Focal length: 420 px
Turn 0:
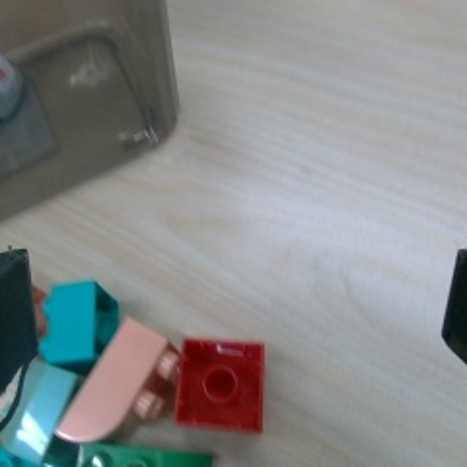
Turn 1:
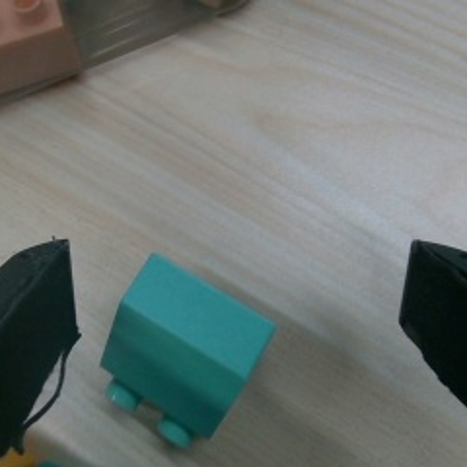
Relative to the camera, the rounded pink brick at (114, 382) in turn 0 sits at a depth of 6 inches.
